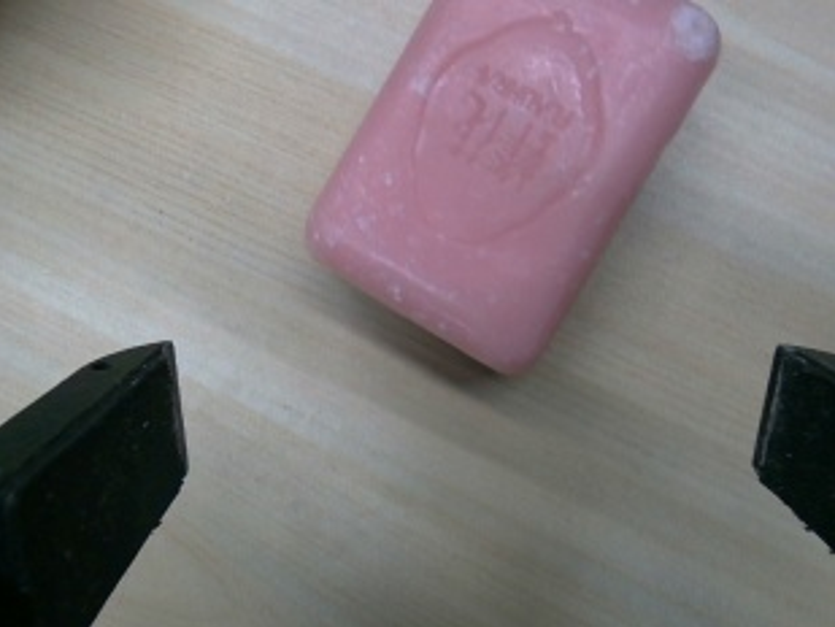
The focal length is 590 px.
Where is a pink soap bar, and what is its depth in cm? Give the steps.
Pixel: (541, 90)
Endpoints: (394, 67), (626, 206)
Size in the image = √((626 − 394)² + (206 − 67)²) = 270 px
Real size ≈ 5.0 cm
Distance = focal length × real size / size in the image = 590 × 5.0 / 270 = 10.9 cm
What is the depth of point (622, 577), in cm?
13.4
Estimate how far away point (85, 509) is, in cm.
6.5
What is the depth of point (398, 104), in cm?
10.9
